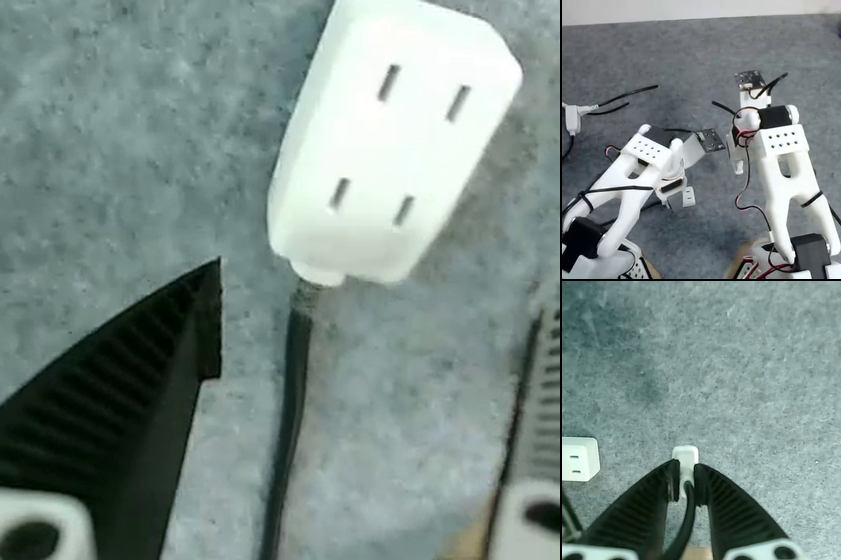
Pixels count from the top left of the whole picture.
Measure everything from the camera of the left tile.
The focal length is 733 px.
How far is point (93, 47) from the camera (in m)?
0.13
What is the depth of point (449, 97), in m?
0.12
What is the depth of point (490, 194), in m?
0.15
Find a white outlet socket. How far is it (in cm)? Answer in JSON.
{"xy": [393, 137], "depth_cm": 12.3}
